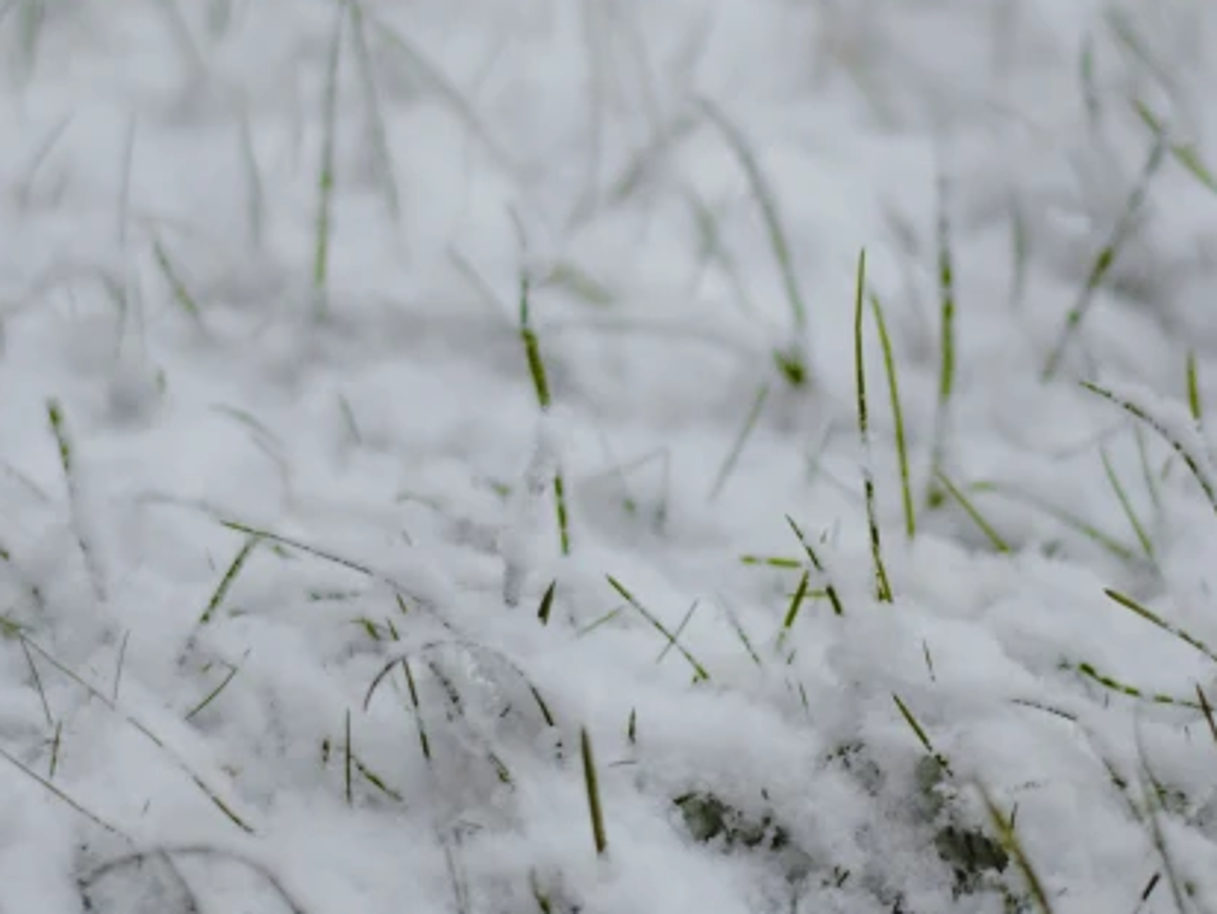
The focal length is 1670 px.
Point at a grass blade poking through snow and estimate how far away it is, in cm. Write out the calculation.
Pixel: (865, 439)
Edges: (862, 251), (883, 603)
Size in pixels = √((883 − 862)² + (603 − 251)²) = 353 px
Physical size ≈ 5.0 cm
Distance from the camera = focal length × physical size / size in pixels = 1670 × 5.0 / 353 = 23.7 cm
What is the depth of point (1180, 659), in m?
0.24
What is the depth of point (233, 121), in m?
0.34
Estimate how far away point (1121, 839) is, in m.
0.21
